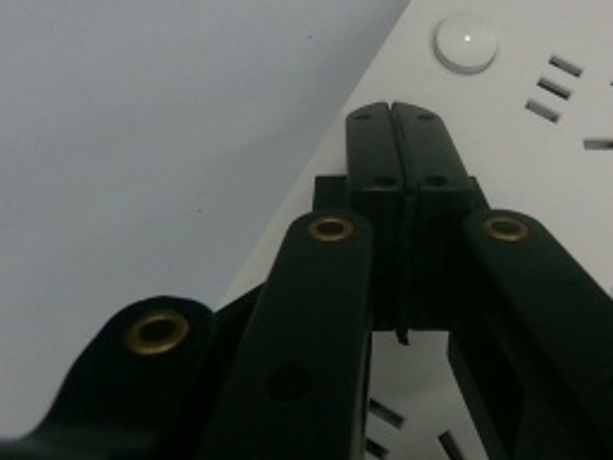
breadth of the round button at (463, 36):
0.6 inches
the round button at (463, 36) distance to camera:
4.7 inches
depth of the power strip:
4.7 inches
